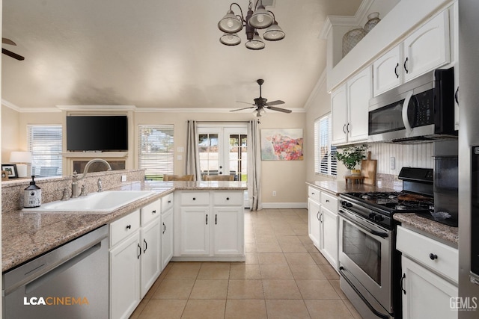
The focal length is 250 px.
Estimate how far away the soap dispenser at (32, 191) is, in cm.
164.7
